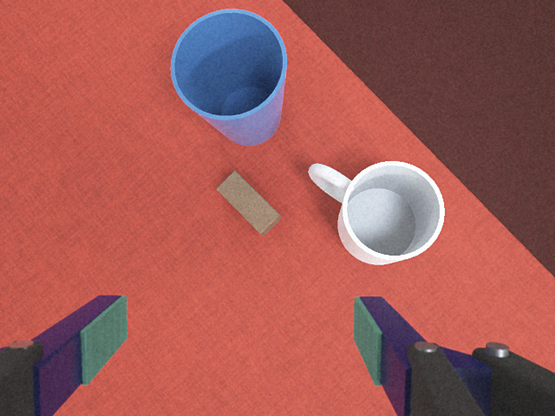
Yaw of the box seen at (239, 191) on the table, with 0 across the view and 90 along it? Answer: 45 degrees.
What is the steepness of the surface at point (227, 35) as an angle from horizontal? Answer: 83 degrees.
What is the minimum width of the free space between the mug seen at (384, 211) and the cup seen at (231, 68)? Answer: 0.050 meters.
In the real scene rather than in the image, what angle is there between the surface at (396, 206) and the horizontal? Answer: 0 degrees.
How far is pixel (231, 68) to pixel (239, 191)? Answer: 0.108 meters.
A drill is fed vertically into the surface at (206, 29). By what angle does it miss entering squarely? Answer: 83 degrees.
